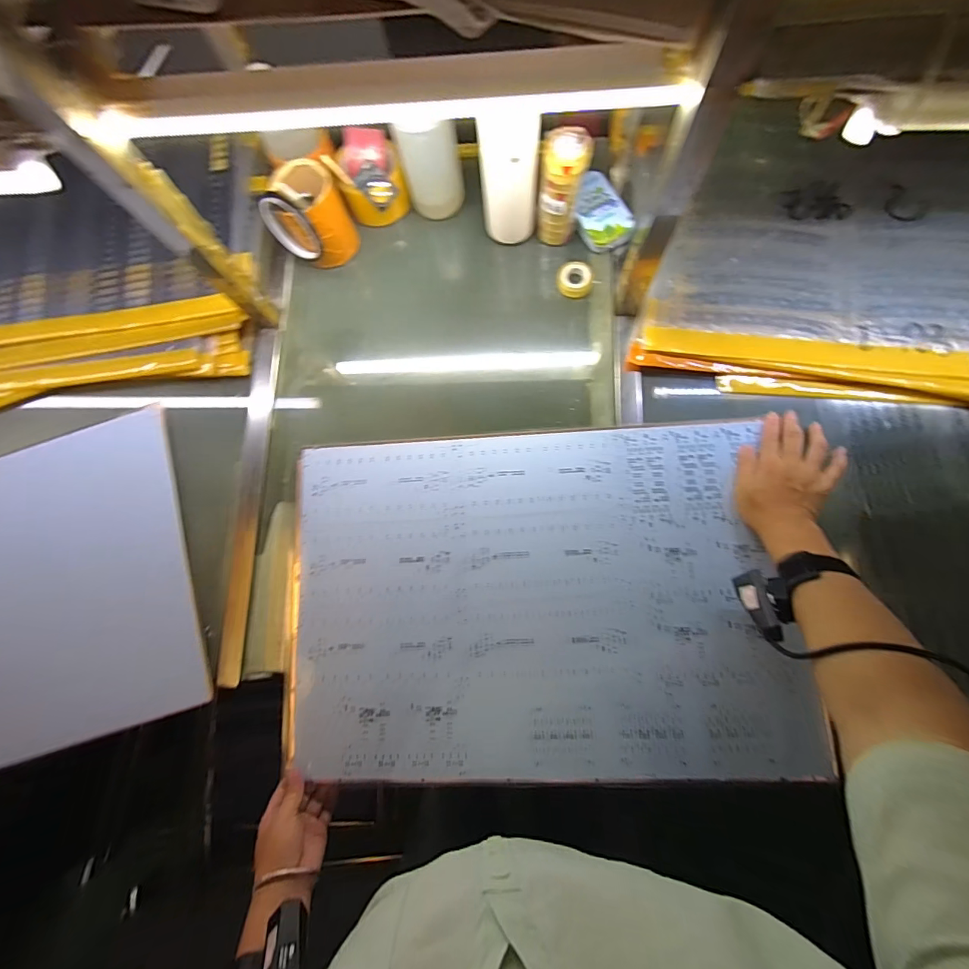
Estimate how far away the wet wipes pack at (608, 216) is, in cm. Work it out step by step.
Edges: (599, 171), (599, 253)
Physical span ≈ 11.3 cm
Span in the image = 253 - 171 = 82 px
Focal length ≈ 440 px
Distance = focal length × physical span / span in the image = 440 × 11.3 / 82 = 60.6 cm
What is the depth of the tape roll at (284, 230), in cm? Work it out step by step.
Edges: (260, 196), (320, 256)
Physical span ≈ 11.5 cm
Span in the image = √((320 - 260)² + (256 - 196)²) = 85 px
Distance = focal length × physical span / span in the image = 440 × 11.5 / 85 = 59.5 cm
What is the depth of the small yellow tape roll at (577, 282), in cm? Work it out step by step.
Edges: (575, 260), (575, 299)
Physical span ≈ 5.4 cm
Span in the image = 299 - 260 = 39 px
Distance = focal length × physical span / span in the image = 440 × 5.4 / 39 = 60.9 cm
